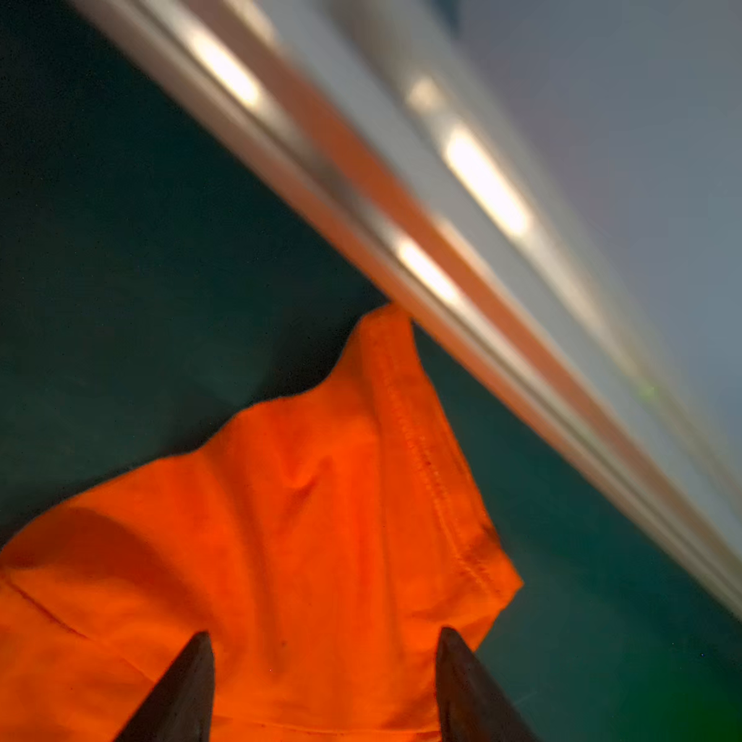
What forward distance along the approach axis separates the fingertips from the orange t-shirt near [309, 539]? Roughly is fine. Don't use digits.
seven centimetres
